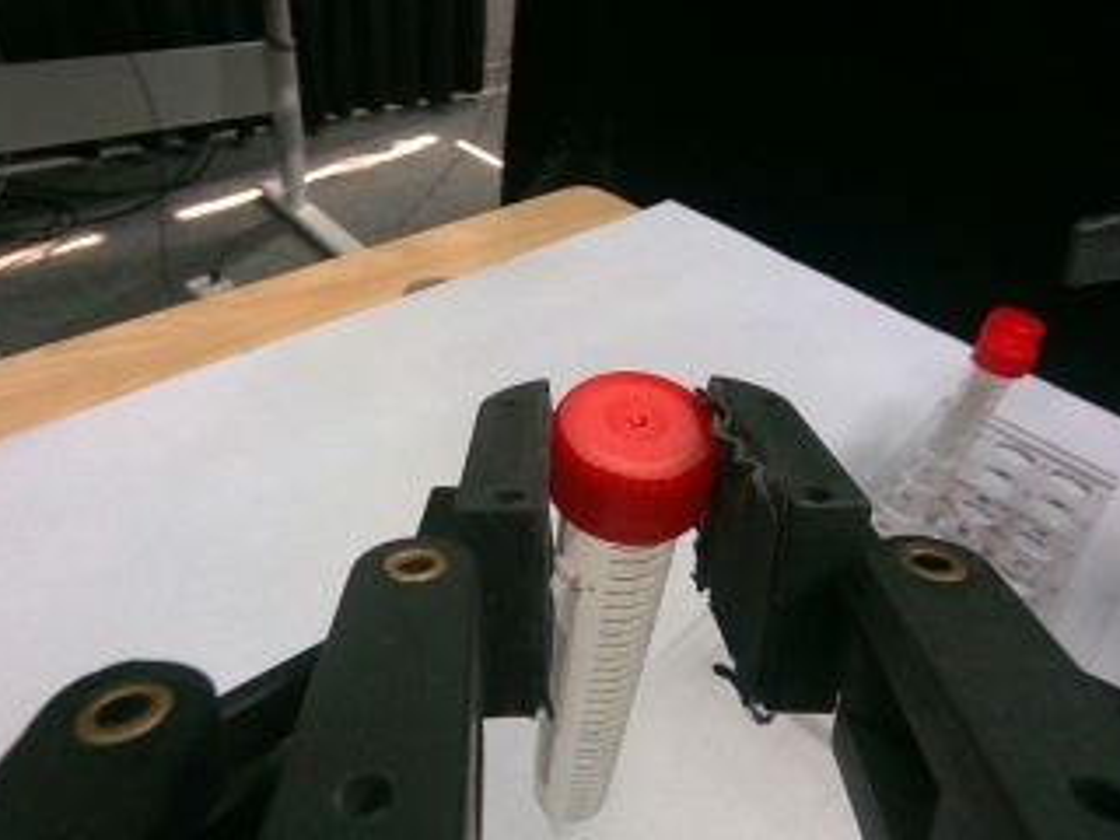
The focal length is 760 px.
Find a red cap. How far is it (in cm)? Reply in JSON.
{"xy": [631, 425], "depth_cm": 8.5}
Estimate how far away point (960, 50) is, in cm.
91.8
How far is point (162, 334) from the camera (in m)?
0.47
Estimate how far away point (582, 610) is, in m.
0.10
